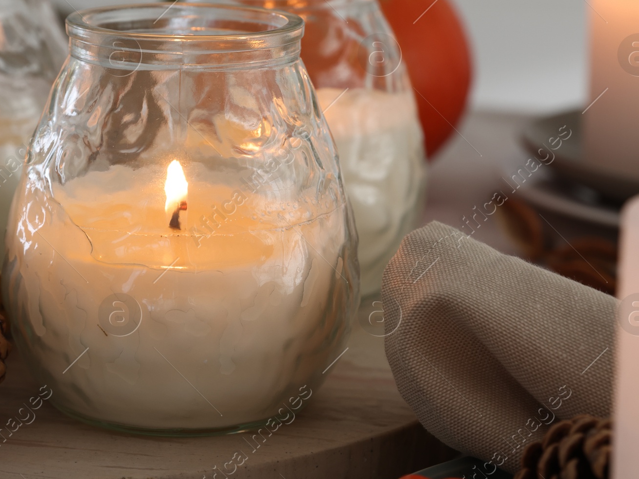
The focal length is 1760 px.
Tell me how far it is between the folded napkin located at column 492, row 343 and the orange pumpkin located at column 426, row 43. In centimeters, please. 23.6 centimeters
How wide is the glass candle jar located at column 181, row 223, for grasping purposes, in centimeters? 8.3 centimeters
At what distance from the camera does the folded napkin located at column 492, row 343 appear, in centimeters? 41.2 centimeters
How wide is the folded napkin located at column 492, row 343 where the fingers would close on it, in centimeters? 4.6 centimeters
